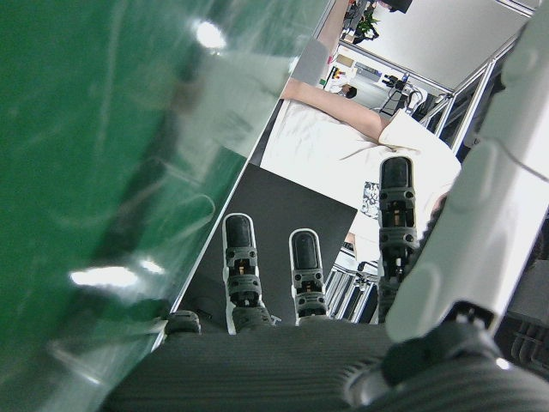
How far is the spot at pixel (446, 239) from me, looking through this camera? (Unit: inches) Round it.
3
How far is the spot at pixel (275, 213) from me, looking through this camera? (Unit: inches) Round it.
26
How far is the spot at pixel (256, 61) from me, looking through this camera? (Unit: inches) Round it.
6
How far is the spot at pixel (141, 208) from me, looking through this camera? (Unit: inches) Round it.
4
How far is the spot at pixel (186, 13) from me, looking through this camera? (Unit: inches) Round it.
3
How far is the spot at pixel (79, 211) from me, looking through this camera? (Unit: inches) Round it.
3
